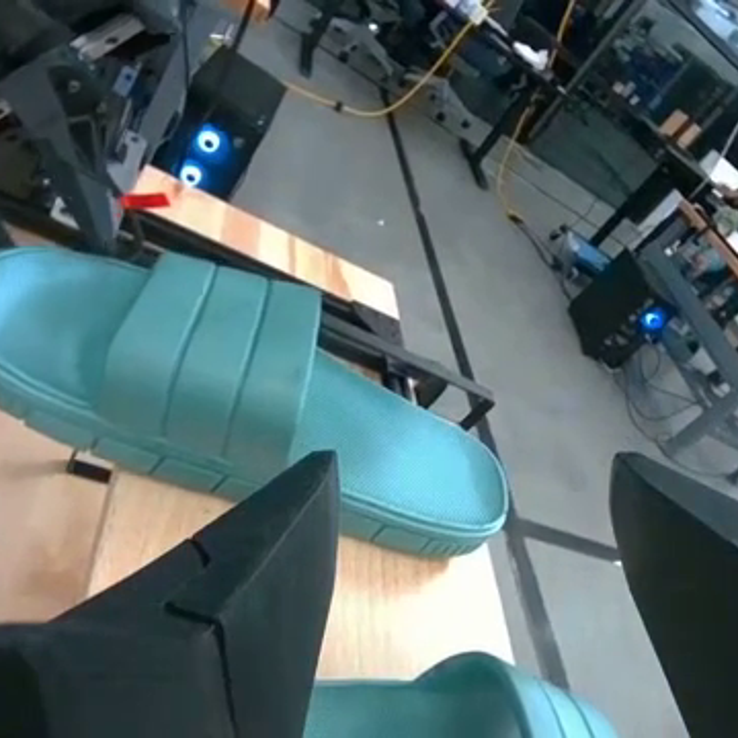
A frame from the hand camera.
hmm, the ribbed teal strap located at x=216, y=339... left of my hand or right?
left
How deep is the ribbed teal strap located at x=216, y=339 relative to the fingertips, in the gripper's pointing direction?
around 14.6 cm
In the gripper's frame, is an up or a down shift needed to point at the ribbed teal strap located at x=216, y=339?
down
